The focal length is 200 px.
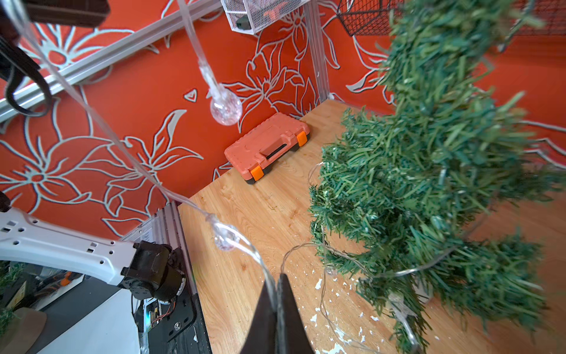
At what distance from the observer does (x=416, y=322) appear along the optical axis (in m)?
0.177

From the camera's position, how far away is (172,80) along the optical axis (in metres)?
0.570

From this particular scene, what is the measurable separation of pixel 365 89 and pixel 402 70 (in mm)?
650

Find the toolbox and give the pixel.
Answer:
[266, 147]

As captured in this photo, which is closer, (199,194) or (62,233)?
(62,233)

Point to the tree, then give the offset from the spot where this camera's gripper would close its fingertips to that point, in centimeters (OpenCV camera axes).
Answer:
(428, 184), offset (11.0, -4.2, 4.9)

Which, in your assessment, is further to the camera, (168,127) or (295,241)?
(168,127)

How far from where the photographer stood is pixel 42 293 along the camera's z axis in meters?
0.610

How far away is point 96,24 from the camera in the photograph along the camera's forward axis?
0.146 m

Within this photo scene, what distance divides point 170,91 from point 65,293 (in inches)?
25.19

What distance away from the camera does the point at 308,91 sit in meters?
0.834

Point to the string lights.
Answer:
(226, 107)

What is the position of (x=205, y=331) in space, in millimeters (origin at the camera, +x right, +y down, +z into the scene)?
(-145, 302, 404)

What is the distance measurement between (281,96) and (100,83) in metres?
0.547

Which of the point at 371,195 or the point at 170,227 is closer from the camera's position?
the point at 371,195

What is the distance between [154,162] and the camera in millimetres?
640

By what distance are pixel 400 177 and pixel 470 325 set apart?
1.006 ft

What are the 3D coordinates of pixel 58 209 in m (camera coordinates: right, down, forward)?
(-0.620, 0.099, 0.561)

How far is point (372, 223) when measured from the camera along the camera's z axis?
168 mm

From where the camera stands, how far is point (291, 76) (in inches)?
30.13
